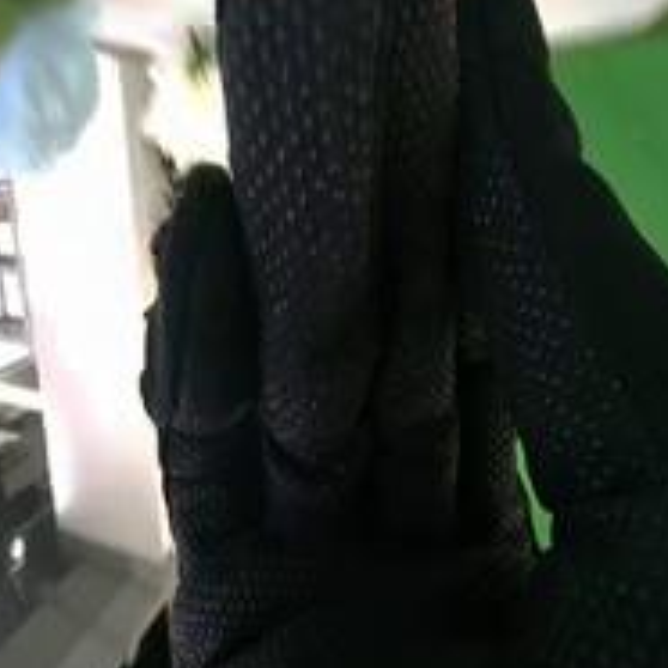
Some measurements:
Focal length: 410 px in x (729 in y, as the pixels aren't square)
[INFO] distance camera to pixel (x=131, y=615): 3.09m
[INFO] depth of pixel (x=19, y=439): 4.09m
[INFO] sensor-to-pixel (x=26, y=199) distance: 3.00m
[INFO] pixel (x=612, y=109) distance from pixel (x=19, y=439): 4.98m
